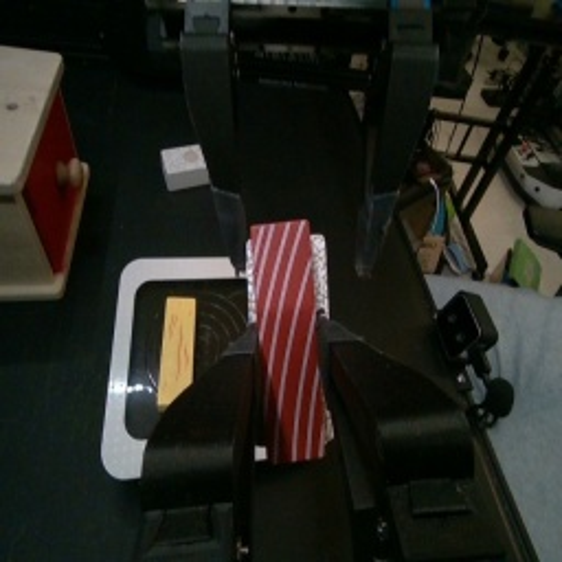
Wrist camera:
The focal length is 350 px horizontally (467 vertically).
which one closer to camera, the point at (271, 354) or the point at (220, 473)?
the point at (220, 473)
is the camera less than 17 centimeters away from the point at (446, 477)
yes
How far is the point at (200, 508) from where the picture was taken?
7.0 centimeters
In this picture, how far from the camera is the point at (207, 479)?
7.0 centimeters
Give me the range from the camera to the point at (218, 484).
7.0 centimeters
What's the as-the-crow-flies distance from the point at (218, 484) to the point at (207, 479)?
0.2 centimeters
